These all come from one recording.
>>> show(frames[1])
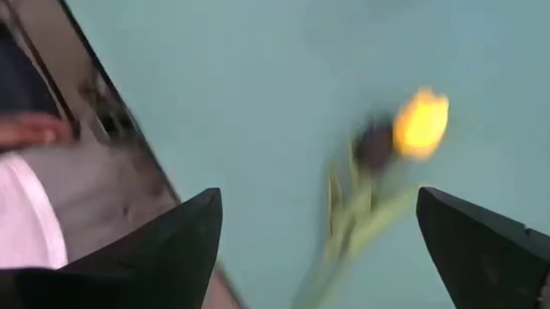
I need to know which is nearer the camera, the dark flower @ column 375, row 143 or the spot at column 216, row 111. The dark flower @ column 375, row 143.
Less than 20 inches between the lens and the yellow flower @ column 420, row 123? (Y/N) Y.
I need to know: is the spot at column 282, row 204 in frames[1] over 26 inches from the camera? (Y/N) N.
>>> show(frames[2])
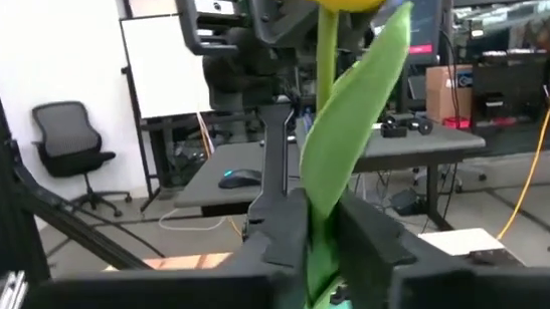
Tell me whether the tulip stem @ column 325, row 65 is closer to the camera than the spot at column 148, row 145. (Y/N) Y.
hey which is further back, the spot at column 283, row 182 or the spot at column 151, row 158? The spot at column 151, row 158.
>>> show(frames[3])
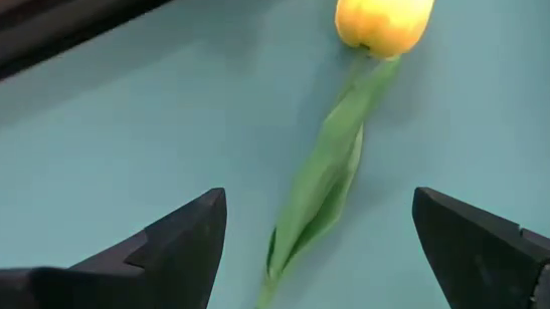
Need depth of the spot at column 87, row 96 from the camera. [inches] 5.9 inches.
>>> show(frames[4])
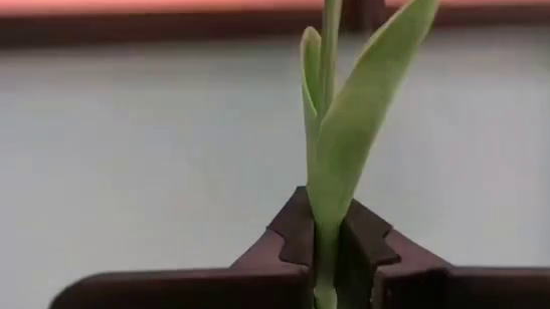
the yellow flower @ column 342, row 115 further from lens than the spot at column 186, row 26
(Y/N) N.
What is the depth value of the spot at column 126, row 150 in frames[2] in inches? 133.9 inches.
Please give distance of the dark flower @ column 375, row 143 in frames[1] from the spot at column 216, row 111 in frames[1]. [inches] 7.6 inches.
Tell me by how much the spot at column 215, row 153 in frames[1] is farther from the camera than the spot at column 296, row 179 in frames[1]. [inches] 2.2 inches.
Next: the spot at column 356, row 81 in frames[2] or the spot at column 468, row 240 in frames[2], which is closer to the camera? The spot at column 356, row 81 in frames[2].
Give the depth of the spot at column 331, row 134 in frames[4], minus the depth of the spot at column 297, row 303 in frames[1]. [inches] -11.6 inches.
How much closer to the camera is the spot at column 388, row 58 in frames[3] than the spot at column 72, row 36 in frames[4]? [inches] 1.6 inches.
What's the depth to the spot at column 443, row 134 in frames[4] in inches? 6.9 inches.
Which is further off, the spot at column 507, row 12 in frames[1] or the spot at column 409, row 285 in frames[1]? The spot at column 409, row 285 in frames[1].
